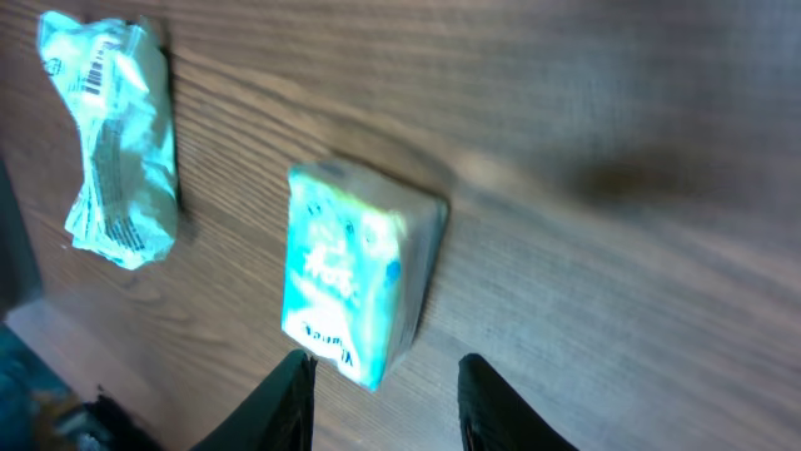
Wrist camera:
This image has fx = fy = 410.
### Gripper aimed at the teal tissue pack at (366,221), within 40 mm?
yes

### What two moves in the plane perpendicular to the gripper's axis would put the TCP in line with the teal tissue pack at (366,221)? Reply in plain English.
To line the gripper up with the teal tissue pack at (366,221) in its own frame, it should move 0.4 in left and 0.9 in up.

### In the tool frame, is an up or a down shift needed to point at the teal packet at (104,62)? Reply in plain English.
For pointing at the teal packet at (104,62), the required vertical shift in the gripper's own frame is up.

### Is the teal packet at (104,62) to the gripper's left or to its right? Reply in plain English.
To bring the tool in line with the teal packet at (104,62), nudge it left.

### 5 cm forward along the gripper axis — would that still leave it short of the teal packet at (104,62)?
yes

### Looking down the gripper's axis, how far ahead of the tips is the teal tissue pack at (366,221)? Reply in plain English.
Along the tool axis, the teal tissue pack at (366,221) sits beyond the tool tip by 1.4 in.

